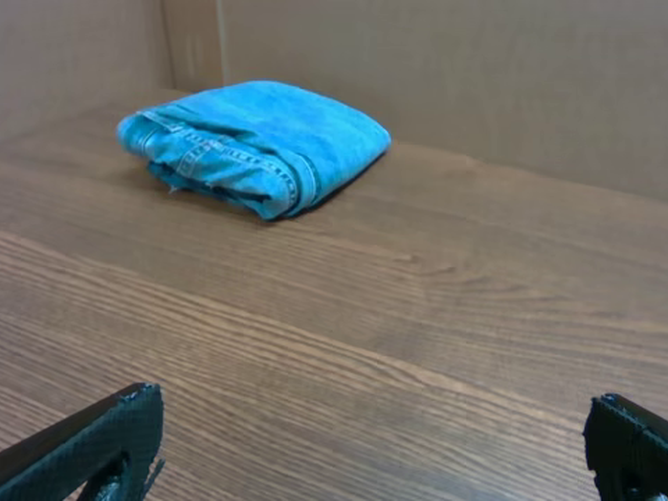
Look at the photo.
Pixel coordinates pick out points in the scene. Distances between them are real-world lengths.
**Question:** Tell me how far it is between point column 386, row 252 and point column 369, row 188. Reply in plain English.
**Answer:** Straight line: 4.7 inches.

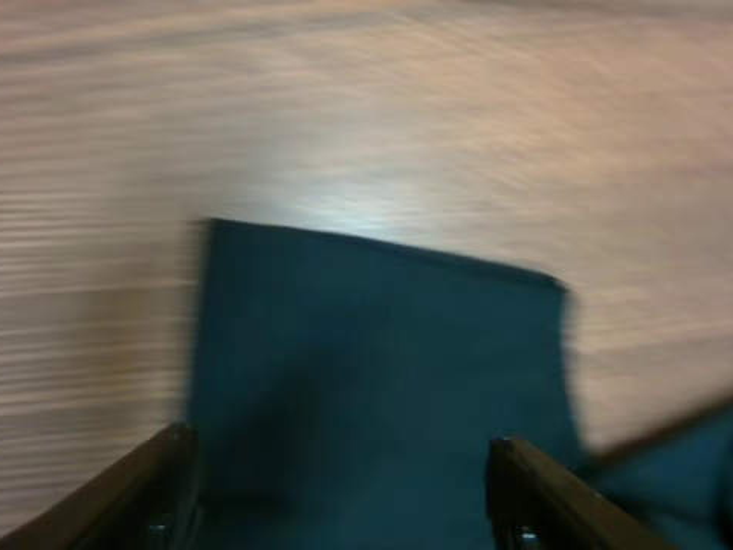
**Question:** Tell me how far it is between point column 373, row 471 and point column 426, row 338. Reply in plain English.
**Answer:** Straight line: 2.3 inches.

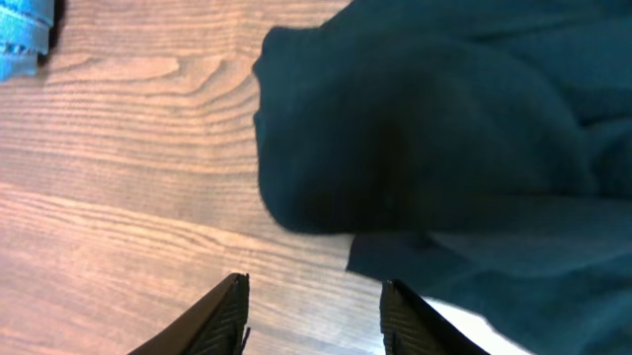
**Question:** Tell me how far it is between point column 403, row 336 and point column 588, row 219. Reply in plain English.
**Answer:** Straight line: 5.3 inches.

